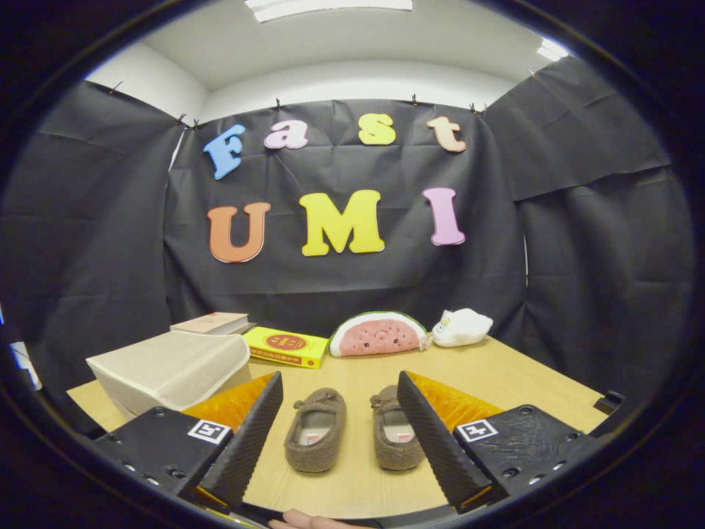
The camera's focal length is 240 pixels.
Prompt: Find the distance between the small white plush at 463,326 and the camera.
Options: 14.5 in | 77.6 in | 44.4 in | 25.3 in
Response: 25.3 in

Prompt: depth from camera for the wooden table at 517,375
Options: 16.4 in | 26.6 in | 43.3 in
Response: 16.4 in

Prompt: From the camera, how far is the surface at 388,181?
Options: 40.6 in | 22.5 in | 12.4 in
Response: 40.6 in

